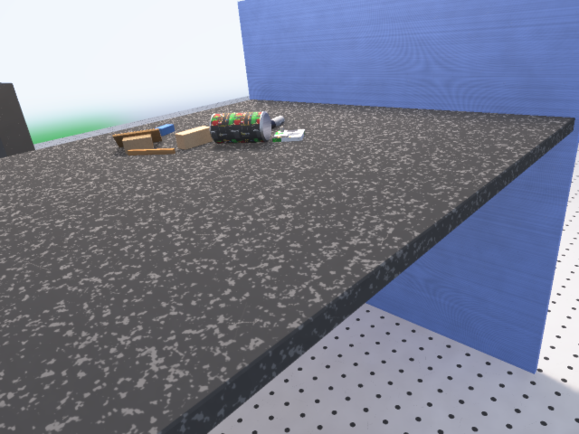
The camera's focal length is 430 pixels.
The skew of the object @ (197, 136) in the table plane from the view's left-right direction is 49 degrees.
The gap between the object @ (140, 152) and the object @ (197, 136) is 1 inch.
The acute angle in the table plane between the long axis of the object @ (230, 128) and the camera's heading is 73 degrees.
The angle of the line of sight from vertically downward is 66 degrees.
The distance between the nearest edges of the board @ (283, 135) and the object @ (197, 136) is 6 inches.
